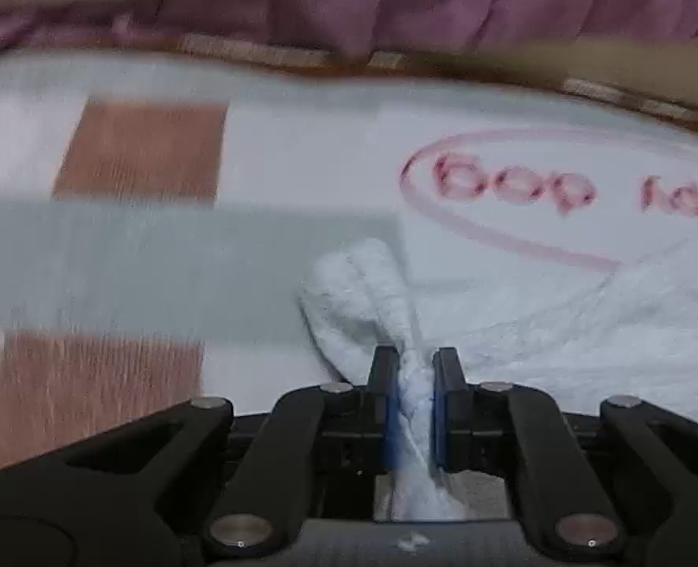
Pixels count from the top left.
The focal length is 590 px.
What is the Euclidean distance between the surface at (x=168, y=306) and the surface at (x=673, y=285)? Report lengths in cm. Tell me briefly.
Straight-line distance, the surface at (x=168, y=306) to the surface at (x=673, y=285): 19.8cm.
how far away is the surface at (x=319, y=36) from the surface at (x=70, y=80)
Report lengths in cm. Tell me briefly.
Measured point to point, the surface at (x=70, y=80) and the surface at (x=319, y=36) are 13.4cm apart.
If you measured straight from the surface at (x=98, y=131) to the surface at (x=542, y=269) with a ruler, what would you get? Report lengths in cm. Tell me briefly.
From the surface at (x=98, y=131) to the surface at (x=542, y=269) it is 20.2cm.
distance camera the surface at (x=98, y=131)
Report lengths in cm. Tell me briefly.
The depth of the surface at (x=98, y=131) is 24.3cm.
